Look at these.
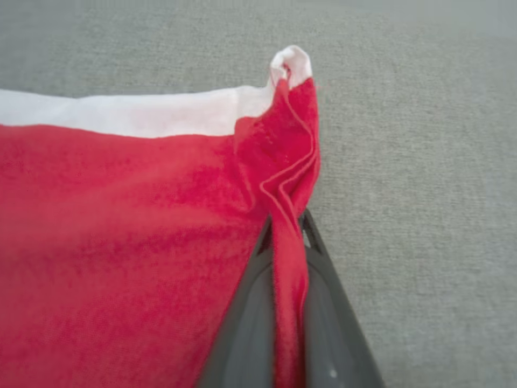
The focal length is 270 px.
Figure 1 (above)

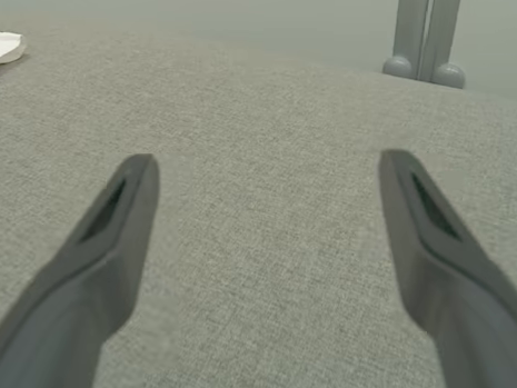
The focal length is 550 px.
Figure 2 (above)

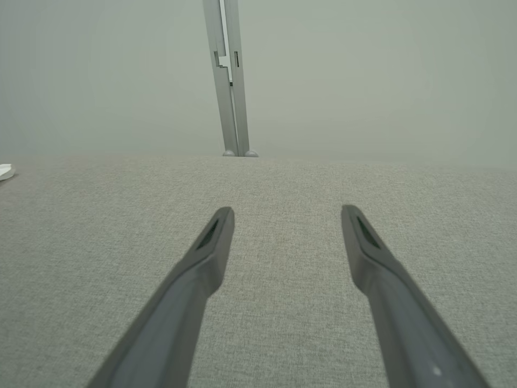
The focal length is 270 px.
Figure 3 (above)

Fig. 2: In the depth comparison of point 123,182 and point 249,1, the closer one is point 123,182.
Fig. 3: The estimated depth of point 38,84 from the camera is 0.781 meters.
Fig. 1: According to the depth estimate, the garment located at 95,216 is 0.108 meters from the camera.
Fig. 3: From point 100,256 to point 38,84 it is 0.803 meters.
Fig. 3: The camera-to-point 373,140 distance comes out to 0.711 meters.
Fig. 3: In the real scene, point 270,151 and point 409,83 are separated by 0.396 meters, point to point.
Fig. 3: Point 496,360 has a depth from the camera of 0.160 meters.
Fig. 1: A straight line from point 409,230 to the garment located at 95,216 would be 0.135 meters long.
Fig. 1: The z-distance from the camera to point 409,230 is 0.118 meters.
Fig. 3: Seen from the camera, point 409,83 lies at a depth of 0.622 meters.
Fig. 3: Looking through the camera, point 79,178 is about 0.407 meters away.
